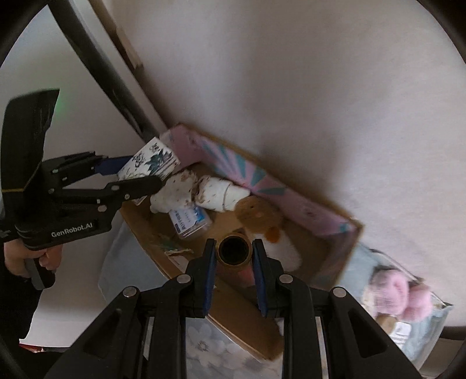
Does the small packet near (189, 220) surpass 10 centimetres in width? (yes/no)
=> no
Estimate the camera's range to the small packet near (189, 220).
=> 263 millimetres
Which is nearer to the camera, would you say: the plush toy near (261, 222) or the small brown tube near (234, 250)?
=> the small brown tube
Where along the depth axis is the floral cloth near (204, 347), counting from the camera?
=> 200 millimetres
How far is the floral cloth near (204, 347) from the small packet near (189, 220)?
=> 205 millimetres
